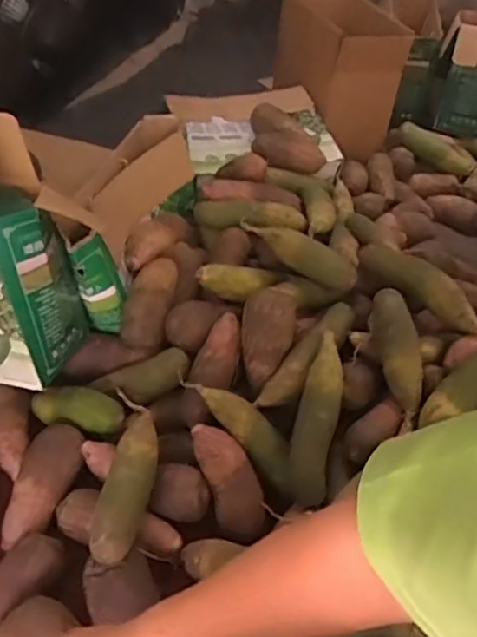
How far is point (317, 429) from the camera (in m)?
0.837
